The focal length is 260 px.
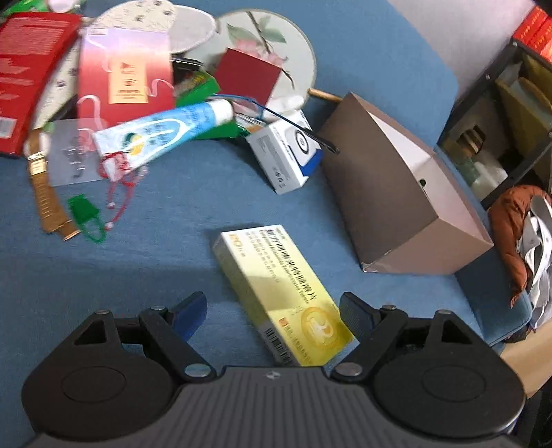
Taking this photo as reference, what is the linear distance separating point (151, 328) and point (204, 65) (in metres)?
0.337

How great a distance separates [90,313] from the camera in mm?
117

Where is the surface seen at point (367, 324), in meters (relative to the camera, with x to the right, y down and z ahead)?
(0.043, 0.042, 0.106)

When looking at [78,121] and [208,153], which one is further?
[208,153]

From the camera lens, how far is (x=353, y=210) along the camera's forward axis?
1.053ft

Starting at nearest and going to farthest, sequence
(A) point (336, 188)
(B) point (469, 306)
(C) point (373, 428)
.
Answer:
(C) point (373, 428) → (A) point (336, 188) → (B) point (469, 306)

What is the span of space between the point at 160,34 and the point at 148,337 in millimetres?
287

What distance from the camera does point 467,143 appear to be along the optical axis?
0.589 meters

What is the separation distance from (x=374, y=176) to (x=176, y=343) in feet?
0.961

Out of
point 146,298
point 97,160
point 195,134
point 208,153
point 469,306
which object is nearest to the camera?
point 146,298

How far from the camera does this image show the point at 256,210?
9.93 inches

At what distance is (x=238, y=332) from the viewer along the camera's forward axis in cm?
16.1

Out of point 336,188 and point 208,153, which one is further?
point 336,188

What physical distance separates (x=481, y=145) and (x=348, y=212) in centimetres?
66.4

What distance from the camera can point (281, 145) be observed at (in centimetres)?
25.4

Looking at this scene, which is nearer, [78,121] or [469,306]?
[78,121]

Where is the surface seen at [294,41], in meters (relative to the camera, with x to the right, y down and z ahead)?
(0.032, -0.278, 0.295)

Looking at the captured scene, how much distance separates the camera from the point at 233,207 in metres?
0.235

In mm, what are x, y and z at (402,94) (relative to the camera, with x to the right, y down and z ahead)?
(264, -280, 412)

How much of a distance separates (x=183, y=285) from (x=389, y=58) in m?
0.496

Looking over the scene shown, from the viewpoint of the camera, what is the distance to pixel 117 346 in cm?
6.6

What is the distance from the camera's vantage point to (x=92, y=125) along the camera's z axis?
160 mm

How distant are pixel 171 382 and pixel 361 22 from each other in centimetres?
49.7
